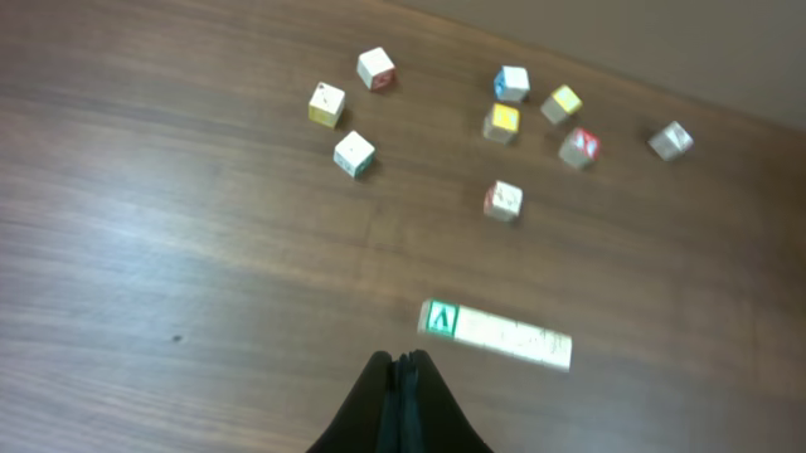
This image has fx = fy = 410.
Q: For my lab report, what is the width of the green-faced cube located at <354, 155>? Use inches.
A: The green-faced cube located at <354, 155>: about 1.5 inches.
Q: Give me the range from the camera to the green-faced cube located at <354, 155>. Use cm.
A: I'd estimate 42.4 centimeters.
